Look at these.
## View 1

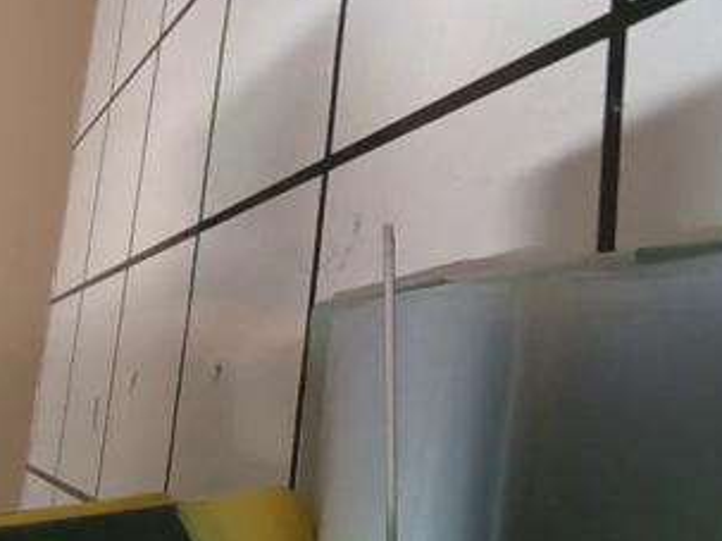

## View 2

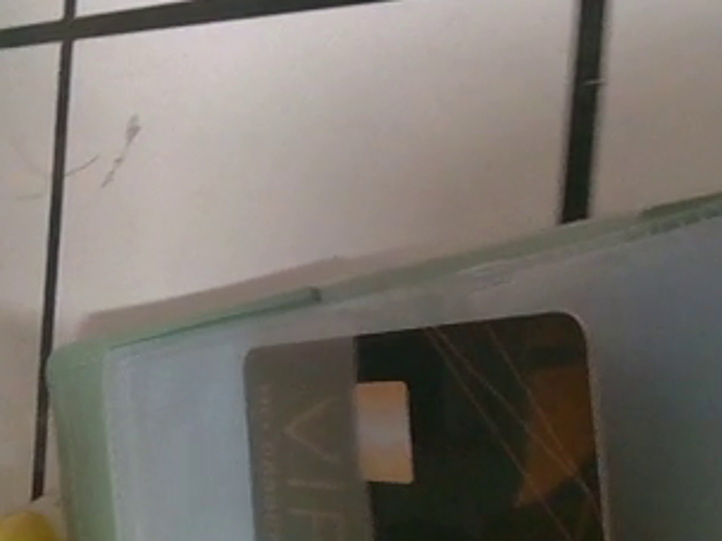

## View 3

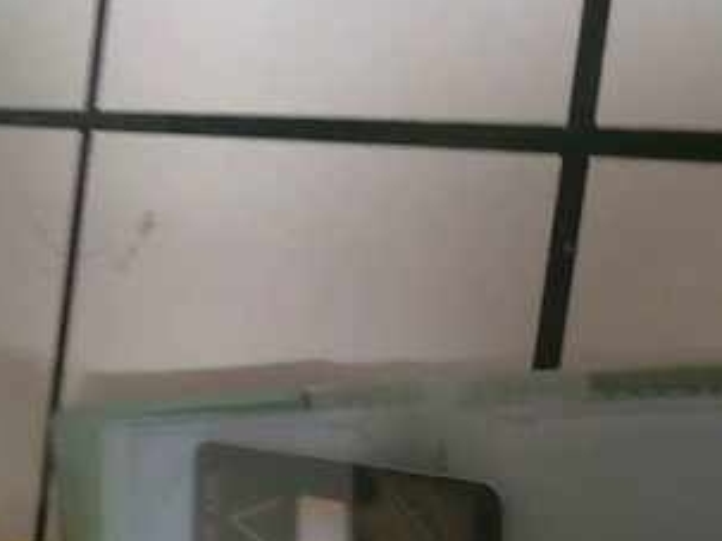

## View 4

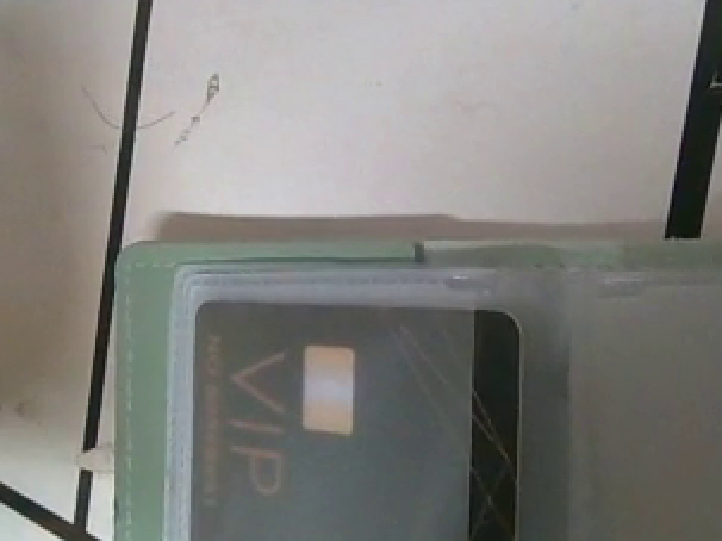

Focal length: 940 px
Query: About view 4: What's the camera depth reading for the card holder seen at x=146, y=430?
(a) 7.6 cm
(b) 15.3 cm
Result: (b)
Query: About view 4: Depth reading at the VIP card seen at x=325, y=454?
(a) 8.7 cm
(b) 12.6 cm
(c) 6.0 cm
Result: (b)
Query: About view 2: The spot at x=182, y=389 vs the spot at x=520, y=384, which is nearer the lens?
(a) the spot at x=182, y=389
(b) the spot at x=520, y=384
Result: (b)
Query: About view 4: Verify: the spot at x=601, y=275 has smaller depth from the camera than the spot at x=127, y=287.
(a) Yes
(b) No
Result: (a)
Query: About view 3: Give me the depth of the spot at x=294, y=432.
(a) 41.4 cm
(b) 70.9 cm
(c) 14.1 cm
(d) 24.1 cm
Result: (c)
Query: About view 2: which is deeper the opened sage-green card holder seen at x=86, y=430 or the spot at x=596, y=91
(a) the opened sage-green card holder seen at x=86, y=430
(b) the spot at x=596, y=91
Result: (a)
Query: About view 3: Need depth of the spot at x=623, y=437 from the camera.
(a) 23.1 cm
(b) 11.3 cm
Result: (b)
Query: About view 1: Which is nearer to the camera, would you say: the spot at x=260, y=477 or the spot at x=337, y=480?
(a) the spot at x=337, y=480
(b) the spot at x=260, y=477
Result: (a)
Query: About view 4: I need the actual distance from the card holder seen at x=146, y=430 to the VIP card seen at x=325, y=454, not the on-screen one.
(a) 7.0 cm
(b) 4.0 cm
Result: (b)
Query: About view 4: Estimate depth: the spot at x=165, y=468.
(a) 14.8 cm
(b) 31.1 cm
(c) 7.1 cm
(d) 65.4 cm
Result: (a)
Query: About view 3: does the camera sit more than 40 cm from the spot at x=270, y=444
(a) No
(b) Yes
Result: (a)
